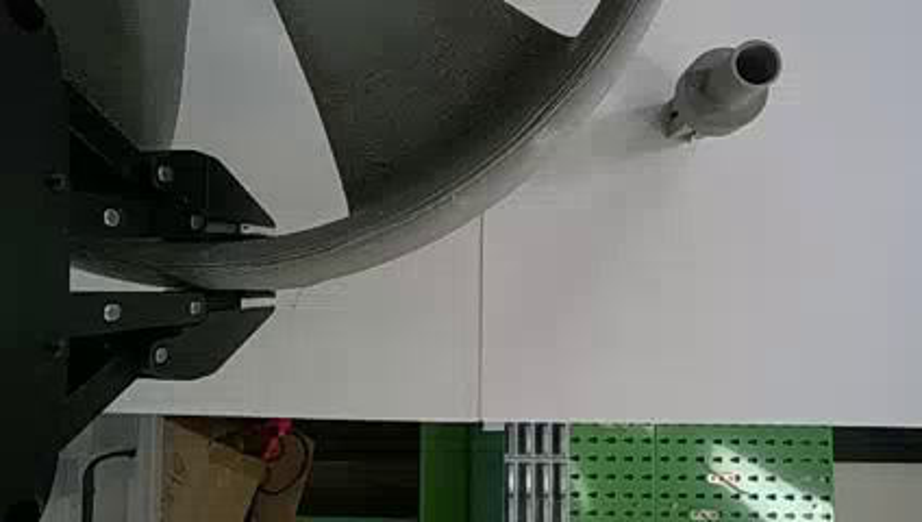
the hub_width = 2.6 in
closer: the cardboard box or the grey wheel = the grey wheel
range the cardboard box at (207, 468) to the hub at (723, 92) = 33.6 in
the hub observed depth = 14.1 in
